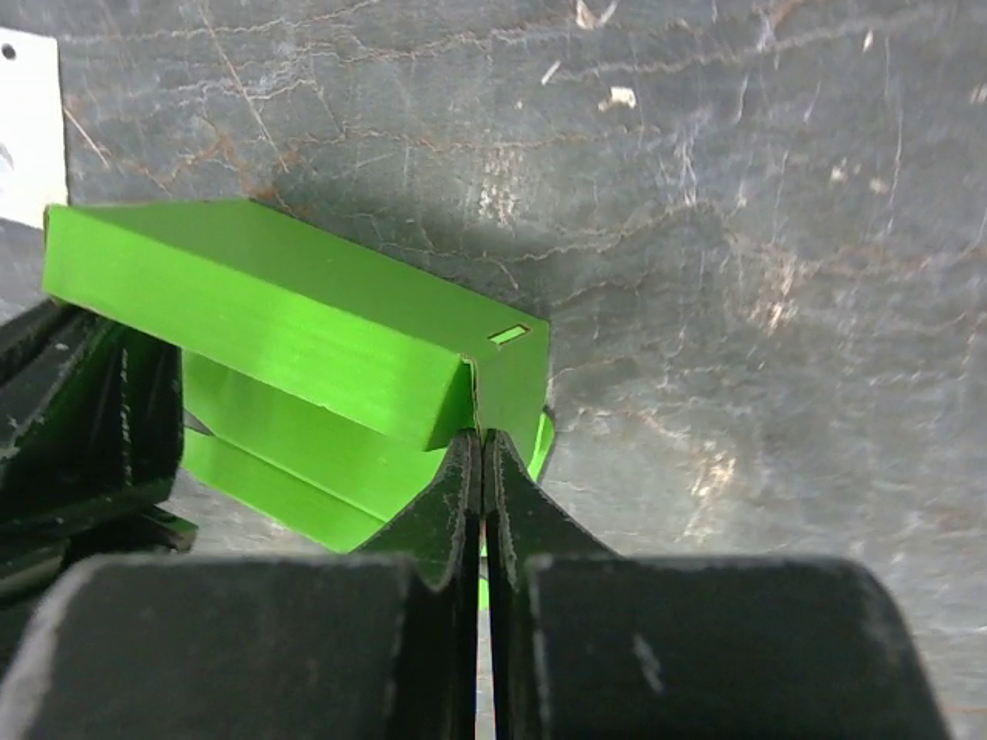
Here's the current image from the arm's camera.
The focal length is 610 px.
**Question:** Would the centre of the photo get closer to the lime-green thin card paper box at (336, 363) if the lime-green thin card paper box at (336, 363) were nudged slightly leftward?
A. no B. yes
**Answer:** A.

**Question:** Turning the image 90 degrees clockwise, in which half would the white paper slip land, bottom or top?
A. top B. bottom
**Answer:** A.

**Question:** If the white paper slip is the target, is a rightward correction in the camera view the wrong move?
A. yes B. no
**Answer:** A.

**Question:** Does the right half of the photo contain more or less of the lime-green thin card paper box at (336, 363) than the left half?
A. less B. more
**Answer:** A.

